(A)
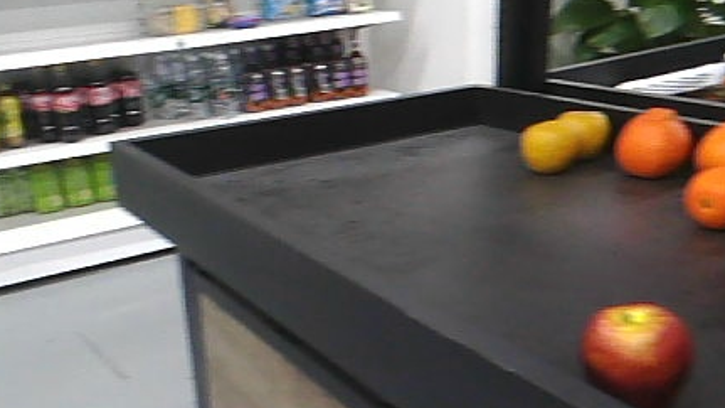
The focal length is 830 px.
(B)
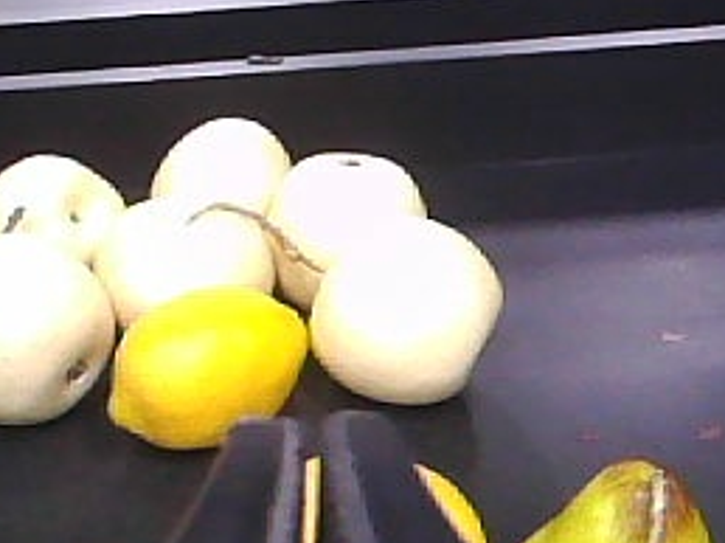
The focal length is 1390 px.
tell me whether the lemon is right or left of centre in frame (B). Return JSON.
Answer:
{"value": "left"}
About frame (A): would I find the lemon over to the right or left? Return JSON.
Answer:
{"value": "right"}
